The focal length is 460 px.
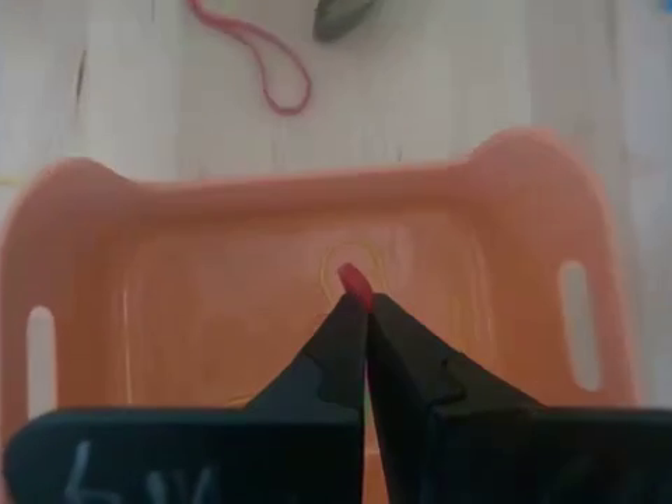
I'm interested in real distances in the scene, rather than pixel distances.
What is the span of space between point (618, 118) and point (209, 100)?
225 mm

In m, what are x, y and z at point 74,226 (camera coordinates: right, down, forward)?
(-0.099, -0.010, 0.165)

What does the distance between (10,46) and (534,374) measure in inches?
11.88

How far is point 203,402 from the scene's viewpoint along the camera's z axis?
0.686 feet

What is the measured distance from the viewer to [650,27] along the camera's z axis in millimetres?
270

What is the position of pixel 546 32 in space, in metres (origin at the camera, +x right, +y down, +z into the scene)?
(0.120, -0.125, 0.263)

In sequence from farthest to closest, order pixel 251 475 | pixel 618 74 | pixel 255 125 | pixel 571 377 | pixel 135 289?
pixel 618 74
pixel 255 125
pixel 135 289
pixel 571 377
pixel 251 475

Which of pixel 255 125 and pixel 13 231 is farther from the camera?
pixel 255 125

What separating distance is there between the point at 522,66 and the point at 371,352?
0.761ft

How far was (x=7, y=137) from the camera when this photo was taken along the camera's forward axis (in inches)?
8.62

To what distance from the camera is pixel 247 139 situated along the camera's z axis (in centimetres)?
23.5

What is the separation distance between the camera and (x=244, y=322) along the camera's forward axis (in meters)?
0.217

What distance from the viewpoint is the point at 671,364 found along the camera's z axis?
24.0 centimetres

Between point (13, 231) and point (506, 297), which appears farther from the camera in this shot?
point (506, 297)

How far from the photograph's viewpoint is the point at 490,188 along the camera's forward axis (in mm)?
199

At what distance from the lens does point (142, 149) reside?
22.8 cm

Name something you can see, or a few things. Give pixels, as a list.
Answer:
- red rubber band [353,284]

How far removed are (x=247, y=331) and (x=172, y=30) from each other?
0.543 feet
